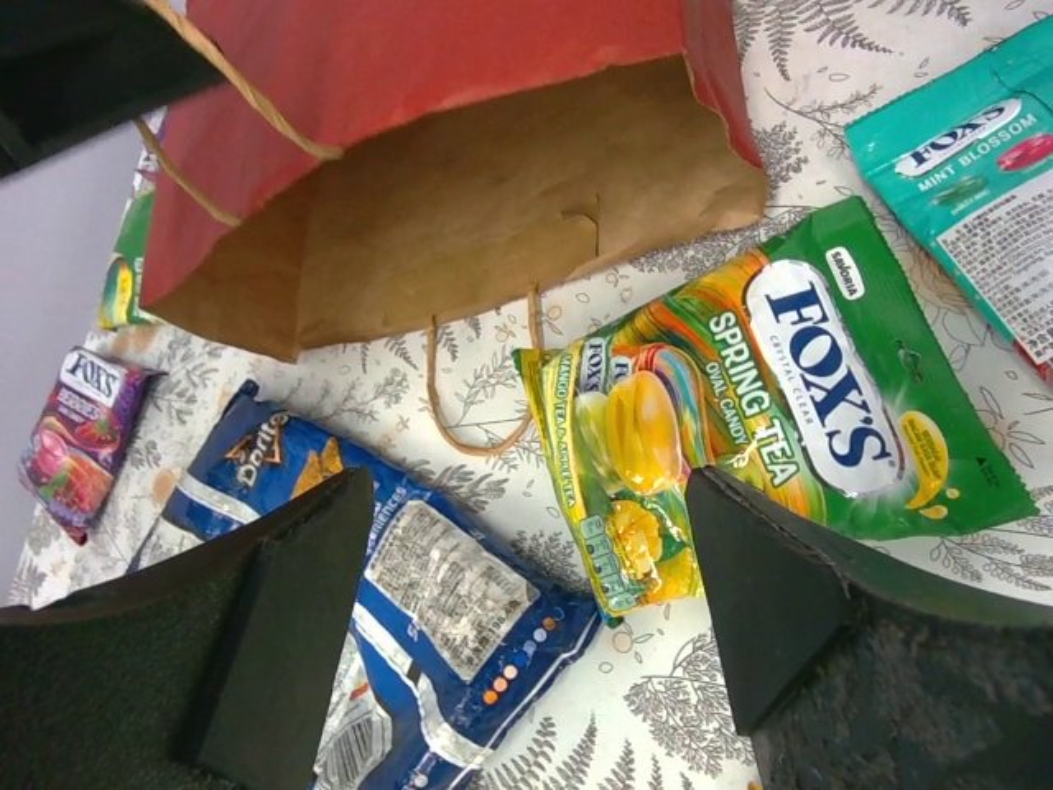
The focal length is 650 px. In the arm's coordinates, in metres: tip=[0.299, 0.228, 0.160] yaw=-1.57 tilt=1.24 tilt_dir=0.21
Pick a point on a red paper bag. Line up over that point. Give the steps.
Red paper bag: at (528, 144)
Where the gripper would land: (721, 540)
Error right in the image ≈ -0.089 m
Error up in the image ≈ 0.236 m
Image right, in the arm's axes = (cos(yaw), sin(yaw)) = (cos(-1.57), sin(-1.57)) = (0.001, -1.000)
Image up, in the arm's axes = (-sin(yaw), cos(yaw)) = (1.000, 0.001)
Move = error right × image right + error up × image up = -0.089 × (0.001, -1.000) + 0.236 × (1.000, 0.001) = (0.236, 0.089) m
Goal = tip + move = (0.299, 0.228) + (0.236, 0.089) = (0.535, 0.317) m
Length of the move = √(0.236² + 0.089²) = 0.252 m
Lined up to begin with (within 0.02 m)? 0.252 ≥ 0.02, so no
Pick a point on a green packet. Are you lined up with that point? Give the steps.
Green packet: at (792, 369)
Where the gripper would land: (721, 540)
Error right in the image ≈ 0.042 m
Error up in the image ≈ 0.059 m
Image right, in the arm's axes = (cos(yaw), sin(yaw)) = (cos(-1.57), sin(-1.57)) = (0.001, -1.000)
Image up, in the arm's axes = (-sin(yaw), cos(yaw)) = (1.000, 0.001)
Move = error right × image right + error up × image up = 0.042 × (0.001, -1.000) + 0.059 × (1.000, 0.001) = (0.059, -0.042) m
Goal = tip + move = (0.299, 0.228) + (0.059, -0.042) = (0.358, 0.186) m
Length of the move = √(0.059² + (-0.042)²) = 0.072 m
Lined up (within 0.02 m)? 0.072 ≥ 0.02, so no
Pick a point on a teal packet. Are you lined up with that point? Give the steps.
Teal packet: at (956, 155)
Where the gripper would land: (721, 540)
Error right in the image ≈ 0.110 m
Error up in the image ≈ 0.137 m
Image right, in the arm's axes = (cos(yaw), sin(yaw)) = (cos(-1.57), sin(-1.57)) = (0.001, -1.000)
Image up, in the arm's axes = (-sin(yaw), cos(yaw)) = (1.000, 0.001)
Move = error right × image right + error up × image up = 0.110 × (0.001, -1.000) + 0.137 × (1.000, 0.001) = (0.137, -0.110) m
Goal = tip + move = (0.299, 0.228) + (0.137, -0.110) = (0.436, 0.118) m
Length of the move = √(0.137² + (-0.110)²) = 0.176 m
Lined up (within 0.02 m)? 0.176 ≥ 0.02, so no
